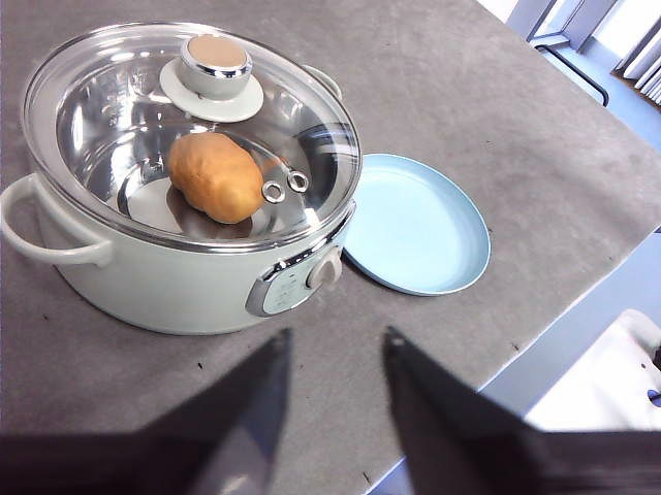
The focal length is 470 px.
### Measure longest side of the potato at [217, 174].
9.2 cm or so.

### I'm about to grab the potato at [217, 174]. How wide is it?
About 6.3 cm.

### For my depth test, please say which of the potato at [217, 174] and the plate at [418, 234] is the farther object.
The plate is more distant.

### Guess how far the lid at [101, 124] is from the lens.
About 38.0 cm.

